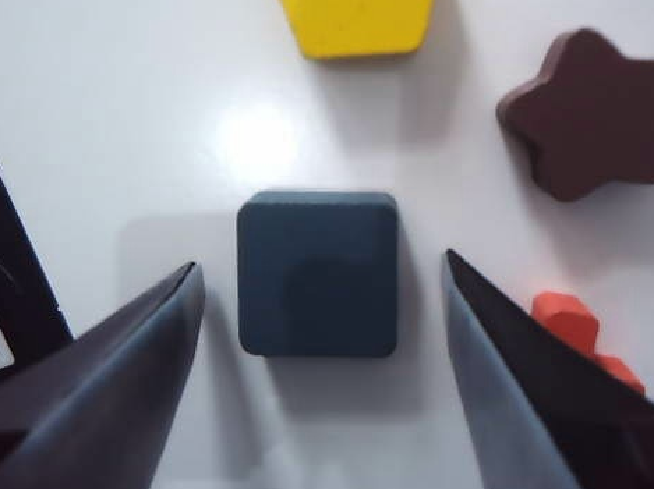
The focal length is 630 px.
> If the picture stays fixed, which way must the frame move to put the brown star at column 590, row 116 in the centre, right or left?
right
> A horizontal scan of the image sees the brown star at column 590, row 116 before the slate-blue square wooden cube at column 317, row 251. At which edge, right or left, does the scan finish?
left
